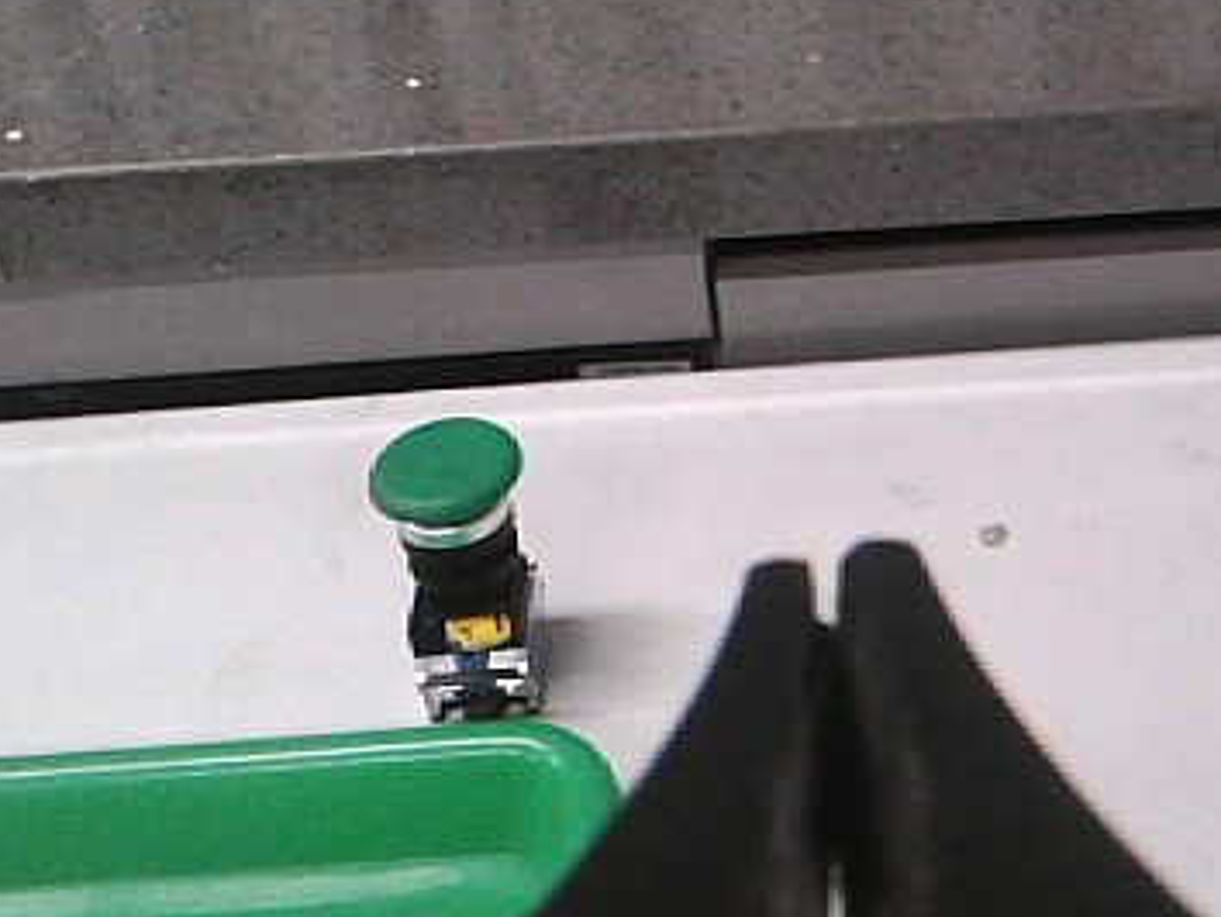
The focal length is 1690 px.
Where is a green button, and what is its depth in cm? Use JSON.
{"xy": [453, 563], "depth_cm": 43.1}
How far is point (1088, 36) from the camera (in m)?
0.584
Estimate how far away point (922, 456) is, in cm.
54.6
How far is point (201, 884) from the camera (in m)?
0.418
